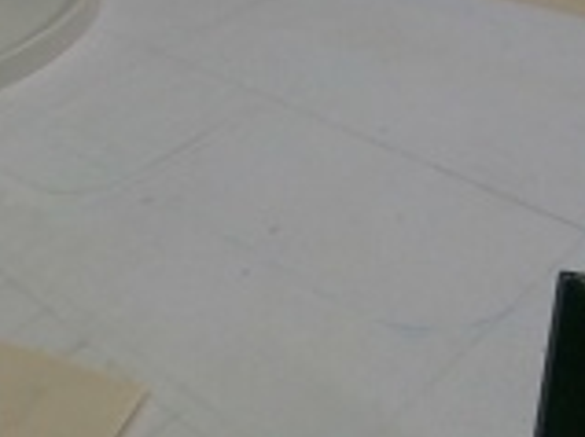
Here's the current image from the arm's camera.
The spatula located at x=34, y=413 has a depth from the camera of 8 inches.
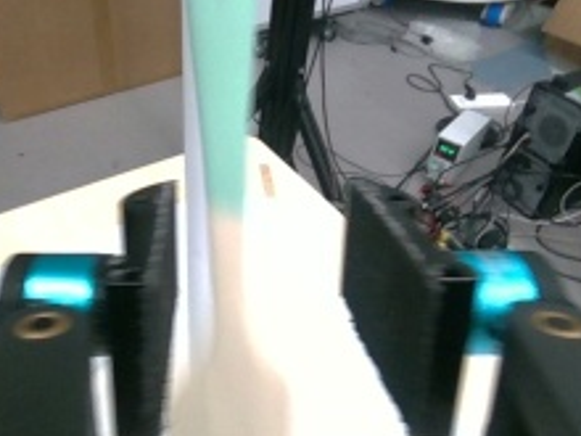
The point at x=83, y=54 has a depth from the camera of 70 inches.
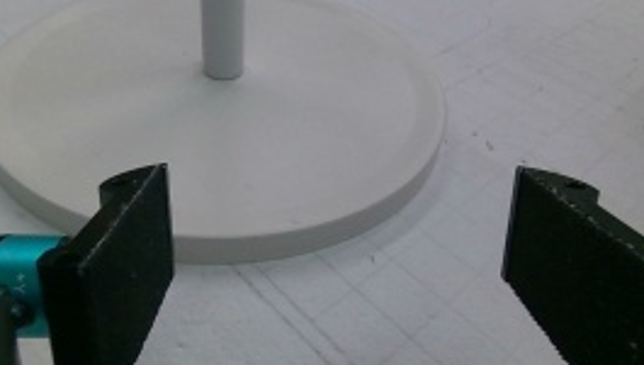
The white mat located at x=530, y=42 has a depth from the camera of 13 inches.
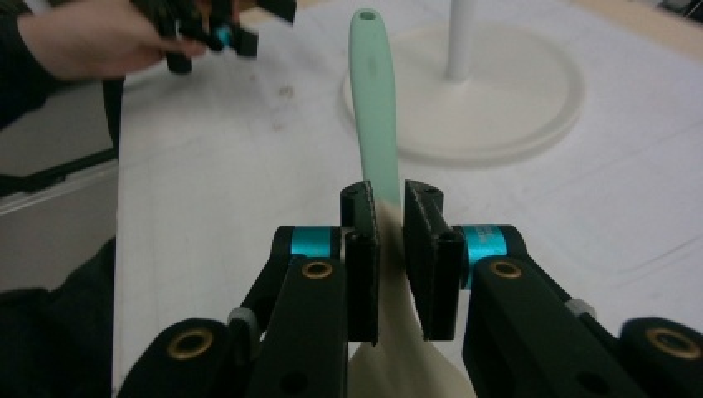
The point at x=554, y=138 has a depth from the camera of 11 inches.
